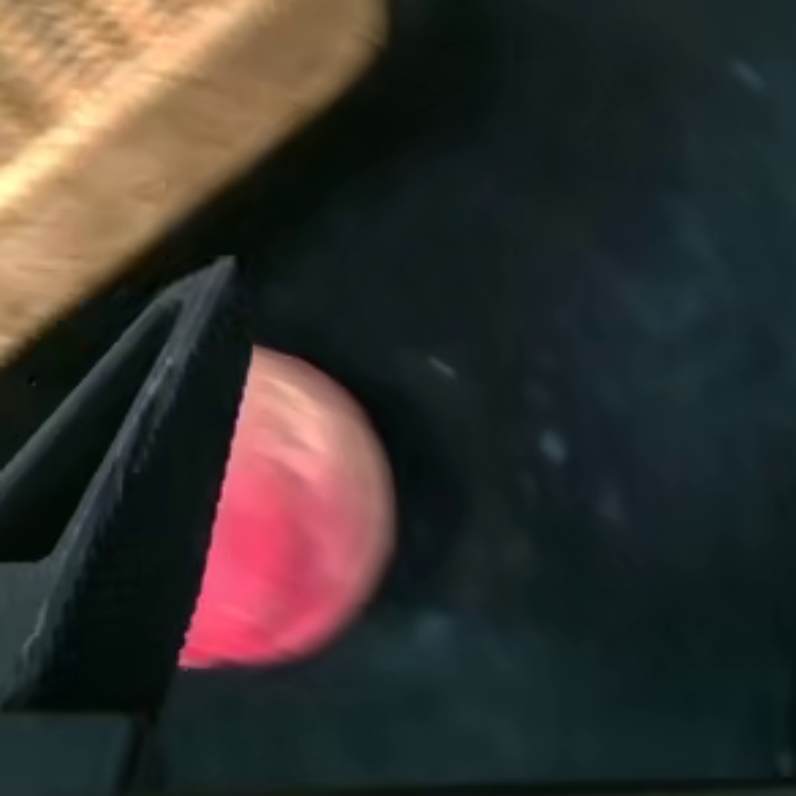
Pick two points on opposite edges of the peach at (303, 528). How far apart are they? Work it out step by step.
Actual span: about 5.8 cm
Endpoints: (271, 663), (338, 383)
Span in pixels = sqrt((338 - 271)^2 + (663 - 383)^2) = 288 px
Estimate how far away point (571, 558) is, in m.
0.224
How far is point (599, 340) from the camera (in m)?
0.232
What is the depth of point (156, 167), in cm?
19.9
